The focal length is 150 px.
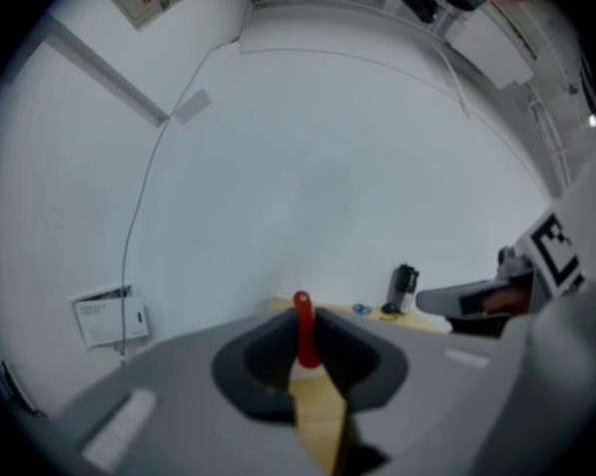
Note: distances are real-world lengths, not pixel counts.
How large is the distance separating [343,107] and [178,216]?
880mm

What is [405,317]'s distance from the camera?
45.6cm

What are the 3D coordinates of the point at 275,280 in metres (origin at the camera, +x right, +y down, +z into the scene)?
(-0.087, 0.162, 0.552)

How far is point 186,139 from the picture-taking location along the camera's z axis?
55.1 cm

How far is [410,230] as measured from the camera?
54.1cm

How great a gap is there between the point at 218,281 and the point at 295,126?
71.2 cm

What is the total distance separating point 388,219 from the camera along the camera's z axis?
0.542m

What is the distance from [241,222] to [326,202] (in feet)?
1.088

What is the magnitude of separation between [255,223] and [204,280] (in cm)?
32.4

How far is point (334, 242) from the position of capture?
21.54 inches

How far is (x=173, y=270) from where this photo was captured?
55.6 cm

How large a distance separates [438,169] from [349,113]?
1.689ft

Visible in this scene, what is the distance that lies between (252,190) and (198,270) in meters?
0.397

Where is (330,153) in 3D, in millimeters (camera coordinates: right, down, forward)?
(129, -339, 542)

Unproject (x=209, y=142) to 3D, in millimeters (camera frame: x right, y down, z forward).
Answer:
(-399, -423, 549)

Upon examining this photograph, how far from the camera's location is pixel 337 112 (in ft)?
1.765

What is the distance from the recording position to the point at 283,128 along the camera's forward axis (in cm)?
54.4

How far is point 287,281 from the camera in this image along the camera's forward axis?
0.552 metres
